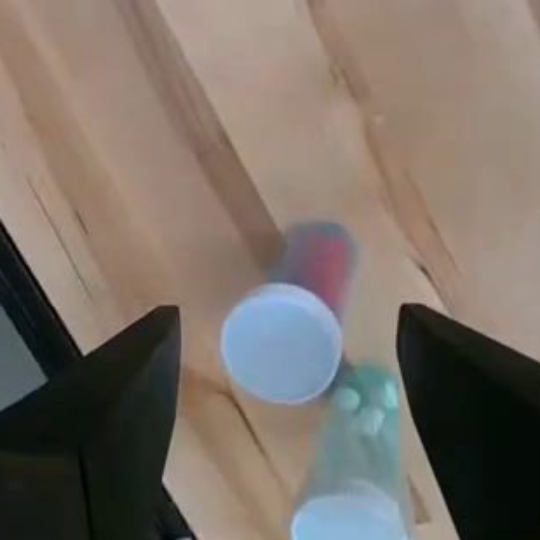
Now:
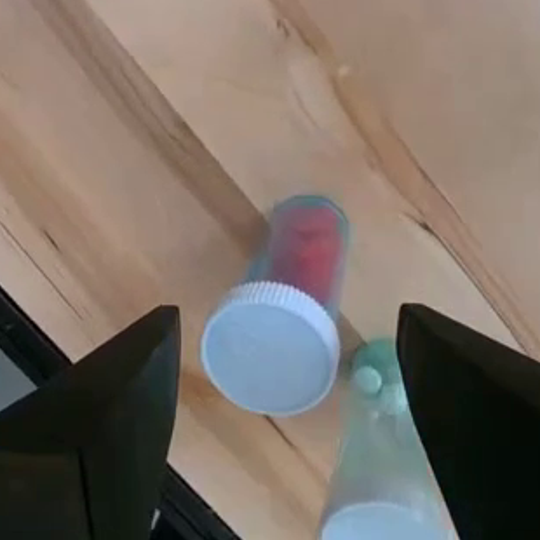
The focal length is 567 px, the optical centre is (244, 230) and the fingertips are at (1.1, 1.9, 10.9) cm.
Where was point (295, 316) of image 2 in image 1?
[311, 315]
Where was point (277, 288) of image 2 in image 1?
[297, 291]
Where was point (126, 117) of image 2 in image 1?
[176, 124]
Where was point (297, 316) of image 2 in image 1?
[312, 315]
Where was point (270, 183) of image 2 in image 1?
[293, 205]
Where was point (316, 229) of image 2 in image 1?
[328, 251]
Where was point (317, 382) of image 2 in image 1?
[322, 375]
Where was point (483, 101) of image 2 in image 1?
[492, 168]
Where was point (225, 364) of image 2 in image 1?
[234, 355]
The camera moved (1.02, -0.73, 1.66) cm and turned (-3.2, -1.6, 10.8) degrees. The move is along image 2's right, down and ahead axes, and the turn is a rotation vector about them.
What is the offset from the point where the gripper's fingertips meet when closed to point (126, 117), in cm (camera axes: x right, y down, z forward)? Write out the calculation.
In image 1: (176, 124)
Lens distortion: small
Without the rotation = (176, 124) rotated by (3.2, 1.6, -10.8) degrees = (169, 105)
Shift in x = 169 − 126 = 43 px
Pixels from centre = 169 − 244 = -75 px
Depth = (focal length × move right − pixels from centre × move ahead) ÷ shift = (567 × 1.02 − (-75) × 1.66) ÷ 43 = (578.34 − (-124.5)) ÷ 43 = 702.84 ÷ 43 = 16.3 cm
Right of the camera = (x − centre x) × depth ÷ focal length = (126 − 244) × 16.3 ÷ 567 = -3.4 cm
Down from the camera = (y − centre y) × depth ÷ focal length = (117 − 230) × 16.3 ÷ 567 = -3.2 cm
From the fingertips = (right, down, depth) − fingertips = (-3.4, -3.2, 16.3) − (1.1, 1.9, 10.9) = (-4.5, -5.1, 5.4) cm
Between the fingers? no
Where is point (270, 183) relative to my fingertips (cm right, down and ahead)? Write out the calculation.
In image 1: (293, 205)
Lens distortion: small
Without the rotation = (293, 205) rotated by (3.2, 1.6, -10.8) degrees = (301, 163)
Shift in x = 301 − 270 = 31 px
Pixels from centre = 301 − 244 = 57 px
Depth = (focal length × move right − pixels from centre × move ahead) ÷ shift = (567 × 1.02 − 57 × 1.66) ÷ 31 = (578.34 − 94.62) ÷ 31 = 483.72 ÷ 31 = 15.6 cm
Right of the camera = (x − centre x) × depth ÷ focal length = (270 − 244) × 15.6 ÷ 567 = 0.7 cm
Down from the camera = (y − centre y) × depth ÷ focal length = (183 − 230) × 15.6 ÷ 567 = -1.3 cm
From the fingertips = (right, down, depth) − fingertips = (0.7, -1.3, 15.6) − (1.1, 1.9, 10.9) = (-0.4, -3.2, 4.7) cm
Between the fingers? no
